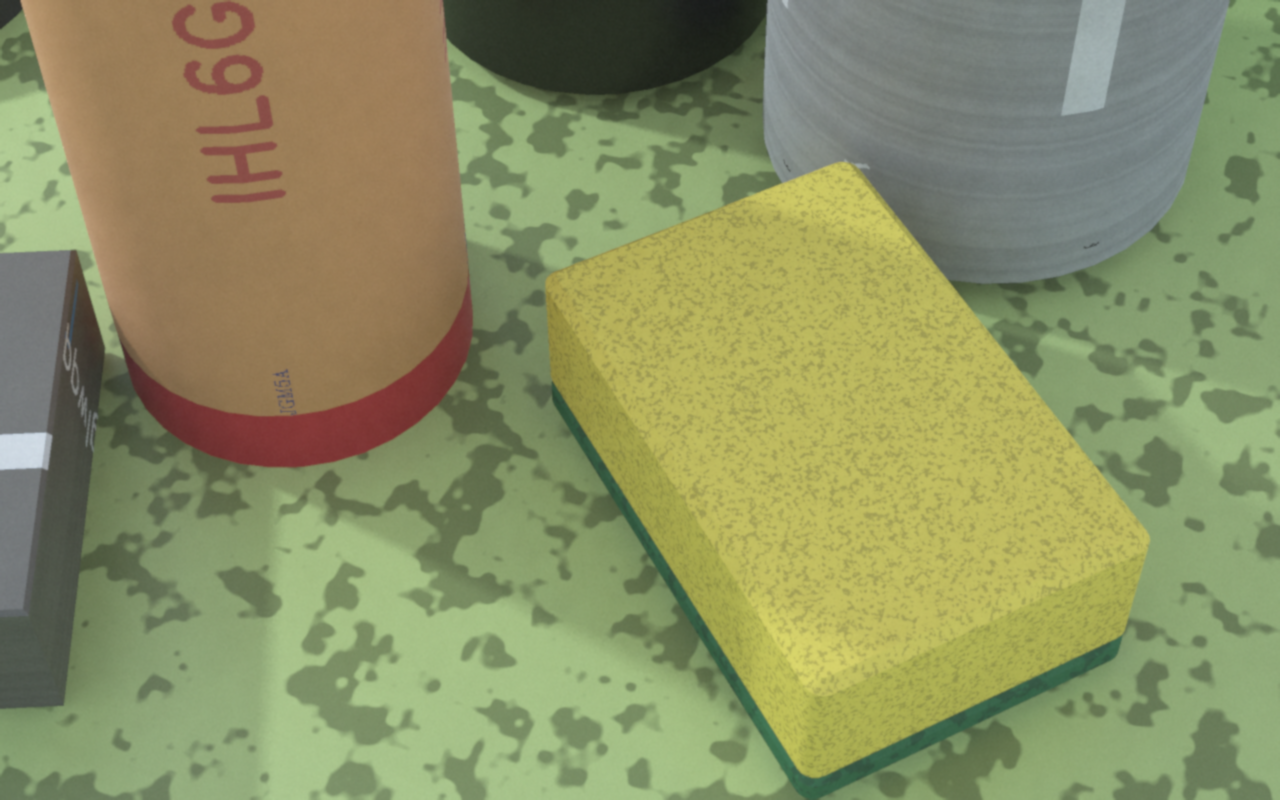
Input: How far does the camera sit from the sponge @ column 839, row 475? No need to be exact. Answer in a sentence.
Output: The distance from the camera to the sponge @ column 839, row 475 is 367mm.
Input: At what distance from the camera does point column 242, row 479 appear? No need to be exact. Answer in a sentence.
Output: The distance from the camera to point column 242, row 479 is 411mm.
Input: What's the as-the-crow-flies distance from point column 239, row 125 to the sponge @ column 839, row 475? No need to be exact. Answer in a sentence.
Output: The actual distance between point column 239, row 125 and the sponge @ column 839, row 475 is close to 107mm.
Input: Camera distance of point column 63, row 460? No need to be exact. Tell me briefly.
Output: Point column 63, row 460 lies at roughly 390mm from the camera.
